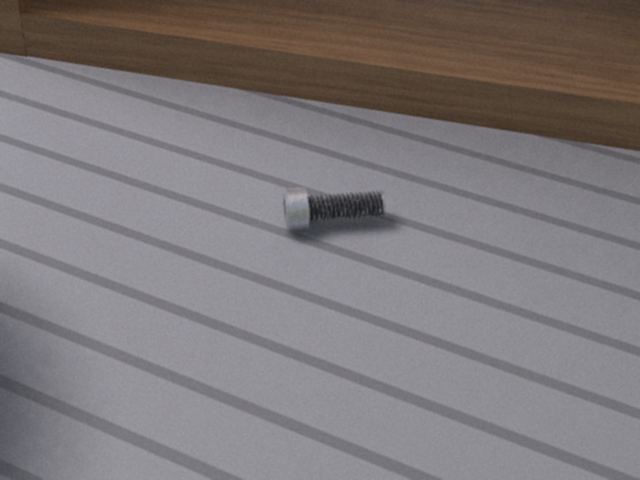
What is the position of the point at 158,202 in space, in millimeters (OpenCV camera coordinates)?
(-49, -11, 355)

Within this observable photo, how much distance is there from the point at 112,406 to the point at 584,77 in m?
0.191

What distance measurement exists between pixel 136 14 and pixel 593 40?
0.521 feet

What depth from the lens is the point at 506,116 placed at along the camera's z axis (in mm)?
386

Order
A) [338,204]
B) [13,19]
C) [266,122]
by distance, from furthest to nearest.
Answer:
[13,19] → [266,122] → [338,204]

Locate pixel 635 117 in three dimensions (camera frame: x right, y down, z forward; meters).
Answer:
(0.100, -0.039, 0.373)

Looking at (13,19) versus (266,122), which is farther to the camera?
(13,19)

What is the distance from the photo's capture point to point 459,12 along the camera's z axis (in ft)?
1.375

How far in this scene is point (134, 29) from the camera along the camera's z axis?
407 mm

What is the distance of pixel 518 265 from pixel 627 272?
0.030 meters

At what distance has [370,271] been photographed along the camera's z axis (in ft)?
1.082

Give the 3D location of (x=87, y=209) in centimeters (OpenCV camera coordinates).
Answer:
(-6.9, -0.9, 35.2)

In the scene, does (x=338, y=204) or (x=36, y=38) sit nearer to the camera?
(x=338, y=204)

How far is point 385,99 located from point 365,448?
0.152 metres

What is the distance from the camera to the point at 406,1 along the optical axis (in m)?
0.426

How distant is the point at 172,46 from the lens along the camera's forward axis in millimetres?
407

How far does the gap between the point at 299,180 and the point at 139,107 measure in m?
0.070

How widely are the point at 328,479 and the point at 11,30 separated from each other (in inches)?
9.01

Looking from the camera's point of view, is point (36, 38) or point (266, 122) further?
point (36, 38)

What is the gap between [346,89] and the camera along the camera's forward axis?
1.303ft

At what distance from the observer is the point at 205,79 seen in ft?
1.348

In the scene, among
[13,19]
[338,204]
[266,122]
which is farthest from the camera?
[13,19]

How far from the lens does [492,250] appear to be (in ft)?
1.108
